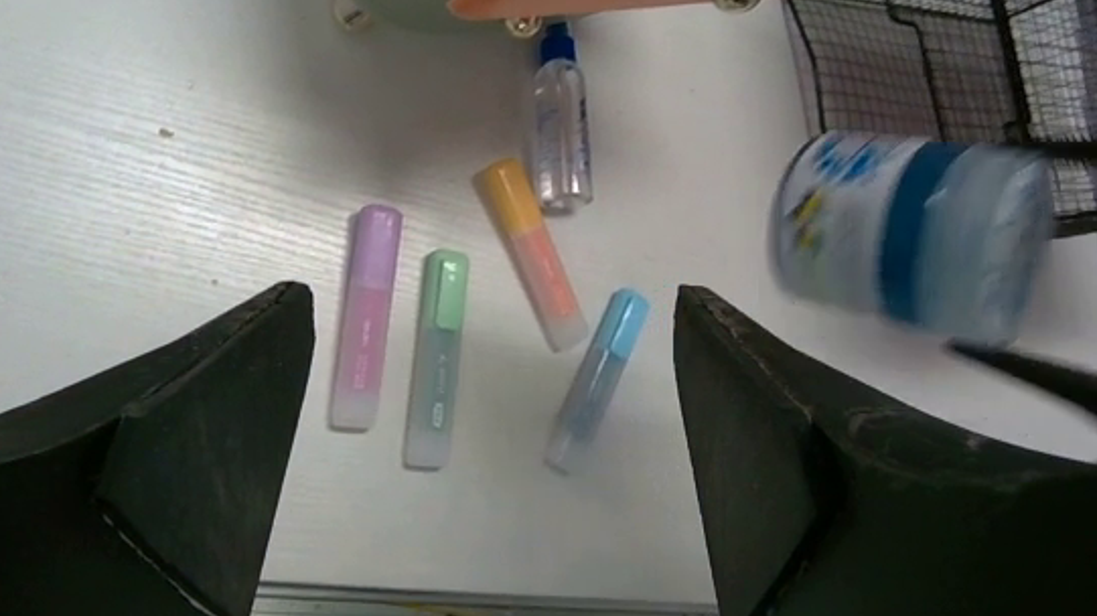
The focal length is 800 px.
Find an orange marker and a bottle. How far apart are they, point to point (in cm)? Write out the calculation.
Orange marker: pixel (503, 185), depth ≈ 47.2 cm
Bottle: pixel (562, 155), depth ≈ 48.6 cm
Offset in the image plane ≈ 4.0 cm
Depth offset = 48.6 - 47.2 = 1.4 cm
Distance = sqrt(offset in the image plane^2 + depth offset^2) = sqrt(4.0^2 + 1.4^2) = 4.2 cm
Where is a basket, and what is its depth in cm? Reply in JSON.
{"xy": [976, 33], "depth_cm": 75.1}
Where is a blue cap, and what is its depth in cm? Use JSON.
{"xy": [558, 43], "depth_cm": 50.4}
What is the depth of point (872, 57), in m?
0.672
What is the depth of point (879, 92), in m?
0.666
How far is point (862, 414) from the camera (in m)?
0.085
